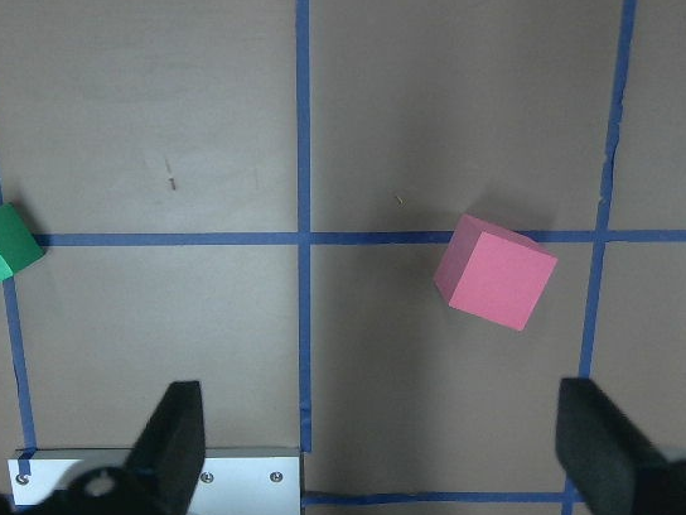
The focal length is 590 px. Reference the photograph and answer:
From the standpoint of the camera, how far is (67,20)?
417 mm

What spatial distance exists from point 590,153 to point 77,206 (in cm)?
39.9

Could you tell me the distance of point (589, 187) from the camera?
0.462 metres

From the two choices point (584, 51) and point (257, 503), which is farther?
point (257, 503)

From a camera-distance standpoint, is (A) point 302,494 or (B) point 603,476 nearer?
(B) point 603,476

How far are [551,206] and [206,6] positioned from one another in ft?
0.986

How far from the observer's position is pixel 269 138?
44.4 centimetres

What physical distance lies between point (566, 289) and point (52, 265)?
16.33 inches

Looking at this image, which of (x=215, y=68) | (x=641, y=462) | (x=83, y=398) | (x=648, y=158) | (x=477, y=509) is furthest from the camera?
(x=477, y=509)

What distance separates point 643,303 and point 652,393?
0.277 ft

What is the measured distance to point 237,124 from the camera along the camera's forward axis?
0.441 metres

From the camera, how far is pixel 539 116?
0.446 m

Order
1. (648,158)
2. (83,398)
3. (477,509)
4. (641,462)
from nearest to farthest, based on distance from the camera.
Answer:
(641,462) → (648,158) → (83,398) → (477,509)

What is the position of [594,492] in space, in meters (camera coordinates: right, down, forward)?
(0.053, 0.049, 0.124)

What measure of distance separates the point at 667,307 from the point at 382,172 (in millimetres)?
264

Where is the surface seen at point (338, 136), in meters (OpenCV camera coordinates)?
(-0.003, -0.091, 0.446)

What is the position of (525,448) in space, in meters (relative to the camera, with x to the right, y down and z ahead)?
(0.161, 0.168, 0.524)

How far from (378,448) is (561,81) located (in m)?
0.336

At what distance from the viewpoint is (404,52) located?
0.430m

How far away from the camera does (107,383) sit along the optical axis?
0.495 metres

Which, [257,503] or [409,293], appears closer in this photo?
[409,293]

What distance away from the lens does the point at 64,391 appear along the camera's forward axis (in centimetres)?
49.6

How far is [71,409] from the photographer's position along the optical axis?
0.501 meters
